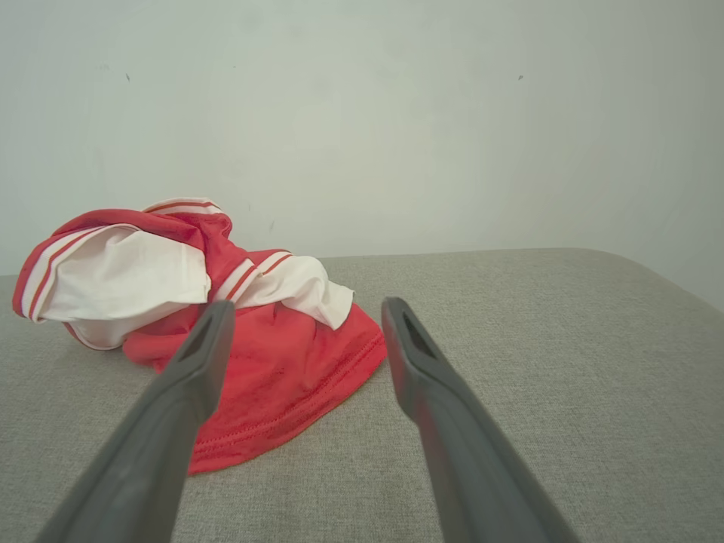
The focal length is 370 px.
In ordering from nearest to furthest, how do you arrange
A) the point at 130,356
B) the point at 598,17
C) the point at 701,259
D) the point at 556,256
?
1. the point at 130,356
2. the point at 556,256
3. the point at 598,17
4. the point at 701,259

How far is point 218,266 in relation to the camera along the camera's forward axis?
27.4cm

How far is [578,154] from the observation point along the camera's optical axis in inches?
24.03

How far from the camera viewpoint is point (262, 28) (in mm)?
531

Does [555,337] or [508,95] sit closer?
[555,337]

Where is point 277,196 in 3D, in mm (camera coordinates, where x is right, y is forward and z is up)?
(-141, 614, 124)

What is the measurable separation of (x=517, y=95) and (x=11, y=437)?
692mm

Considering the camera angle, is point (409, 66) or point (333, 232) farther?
point (333, 232)

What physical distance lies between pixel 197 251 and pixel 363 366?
0.165 m

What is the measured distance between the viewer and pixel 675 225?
25.68 inches

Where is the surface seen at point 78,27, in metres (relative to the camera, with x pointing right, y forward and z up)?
(-0.416, 0.512, 0.362)

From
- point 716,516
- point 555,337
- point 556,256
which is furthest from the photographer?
point 556,256

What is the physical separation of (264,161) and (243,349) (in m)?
0.439

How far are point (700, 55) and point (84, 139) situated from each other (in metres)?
0.931

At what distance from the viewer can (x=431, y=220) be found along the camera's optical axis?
0.639m

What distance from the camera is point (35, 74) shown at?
0.527 metres

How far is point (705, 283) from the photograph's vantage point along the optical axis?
0.689 m

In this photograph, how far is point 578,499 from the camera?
0.189 meters

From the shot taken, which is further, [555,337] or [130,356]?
[555,337]

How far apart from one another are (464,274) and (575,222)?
0.336m

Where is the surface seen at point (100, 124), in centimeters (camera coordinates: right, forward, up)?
(-41.6, 55.9, 23.7)

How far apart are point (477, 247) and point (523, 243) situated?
77 millimetres

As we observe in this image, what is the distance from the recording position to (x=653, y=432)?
226 millimetres
